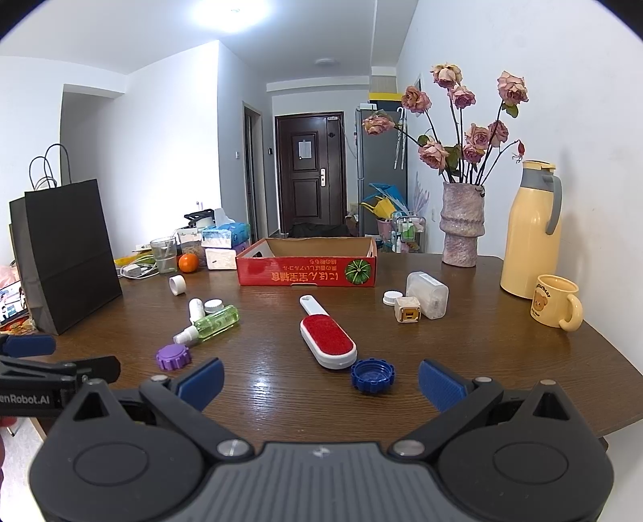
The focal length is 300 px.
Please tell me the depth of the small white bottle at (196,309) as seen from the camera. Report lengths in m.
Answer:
0.535 meters.
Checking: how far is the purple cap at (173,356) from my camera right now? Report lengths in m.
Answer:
0.396 meters.
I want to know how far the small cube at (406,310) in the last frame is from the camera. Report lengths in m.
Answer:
0.503 meters.
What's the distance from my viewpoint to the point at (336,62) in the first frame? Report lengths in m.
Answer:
3.292 meters.
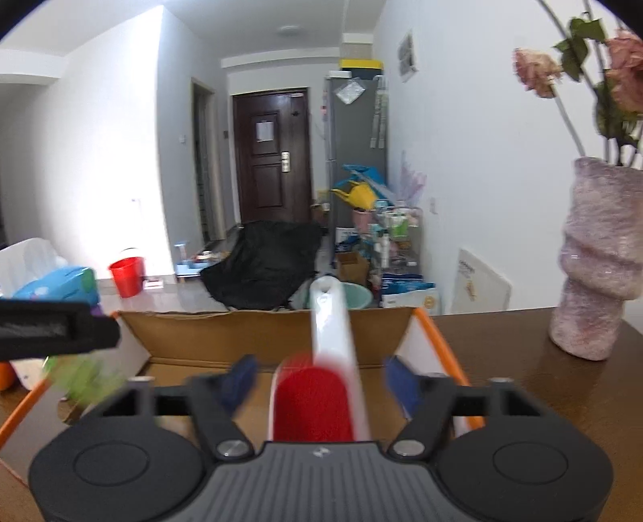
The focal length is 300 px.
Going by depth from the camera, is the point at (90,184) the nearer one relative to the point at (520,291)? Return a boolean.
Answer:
False
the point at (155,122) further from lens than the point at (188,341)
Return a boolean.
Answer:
True
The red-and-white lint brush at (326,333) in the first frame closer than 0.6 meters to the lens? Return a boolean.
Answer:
True
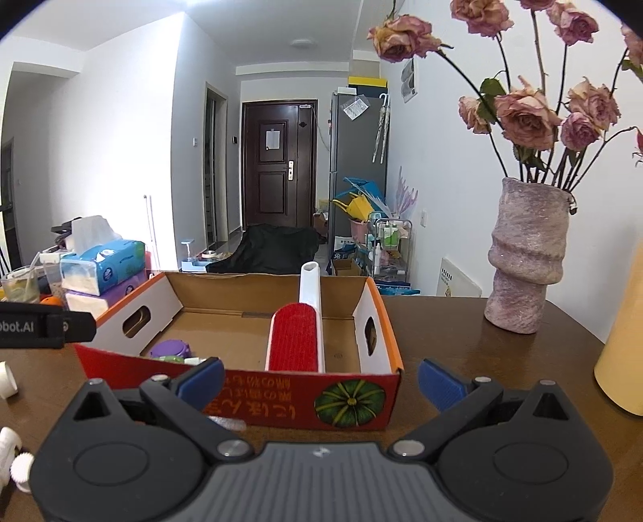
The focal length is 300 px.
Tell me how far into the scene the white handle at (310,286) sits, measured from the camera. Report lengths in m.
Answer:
0.383 meters.
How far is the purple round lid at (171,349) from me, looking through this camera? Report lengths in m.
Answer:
0.327 meters.
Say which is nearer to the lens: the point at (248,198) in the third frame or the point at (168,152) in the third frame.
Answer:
The point at (168,152) in the third frame.
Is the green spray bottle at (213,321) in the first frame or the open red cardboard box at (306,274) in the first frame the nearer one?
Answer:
The green spray bottle.
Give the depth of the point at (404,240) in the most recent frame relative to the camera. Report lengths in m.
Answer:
1.939 meters.
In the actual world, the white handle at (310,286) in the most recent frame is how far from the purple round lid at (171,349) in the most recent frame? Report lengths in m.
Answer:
0.194 meters.
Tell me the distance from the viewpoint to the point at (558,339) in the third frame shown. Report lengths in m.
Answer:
0.393 meters.
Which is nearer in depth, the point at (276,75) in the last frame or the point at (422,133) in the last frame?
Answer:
The point at (422,133) in the last frame.
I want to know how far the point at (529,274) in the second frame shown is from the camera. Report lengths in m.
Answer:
0.758 meters.
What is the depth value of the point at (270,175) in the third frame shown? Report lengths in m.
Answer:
4.396 meters.
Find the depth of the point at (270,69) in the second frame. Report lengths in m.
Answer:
3.483 meters.
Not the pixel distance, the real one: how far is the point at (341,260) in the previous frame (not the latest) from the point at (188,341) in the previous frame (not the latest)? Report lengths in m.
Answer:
1.972 meters.
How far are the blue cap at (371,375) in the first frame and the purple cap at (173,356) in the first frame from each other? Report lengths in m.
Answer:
0.285 meters.
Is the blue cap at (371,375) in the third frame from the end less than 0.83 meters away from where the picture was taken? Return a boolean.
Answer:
True
